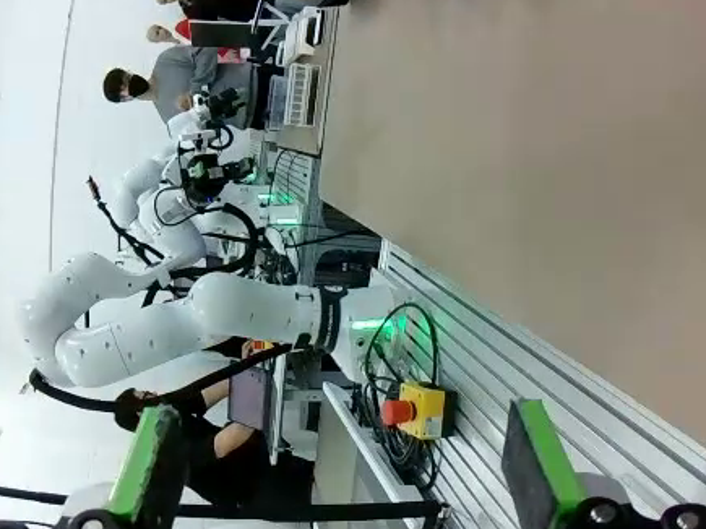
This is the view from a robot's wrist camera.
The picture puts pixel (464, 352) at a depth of 33.5 in.
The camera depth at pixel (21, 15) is 167.5 in.
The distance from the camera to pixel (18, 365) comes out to 181.3 in.
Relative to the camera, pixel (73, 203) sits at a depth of 184.1 in.
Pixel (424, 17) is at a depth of 28.2 in.
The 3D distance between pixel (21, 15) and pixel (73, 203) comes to 70.4 in.
